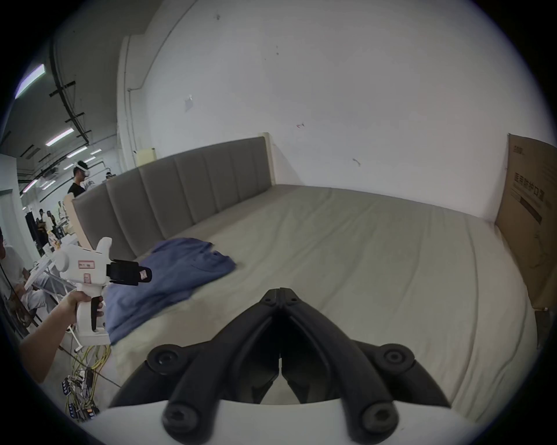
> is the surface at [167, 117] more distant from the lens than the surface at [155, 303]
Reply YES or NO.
YES
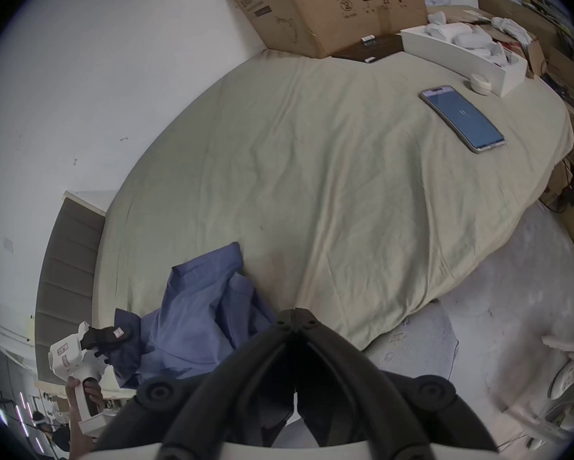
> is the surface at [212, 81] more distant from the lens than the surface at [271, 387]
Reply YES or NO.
YES
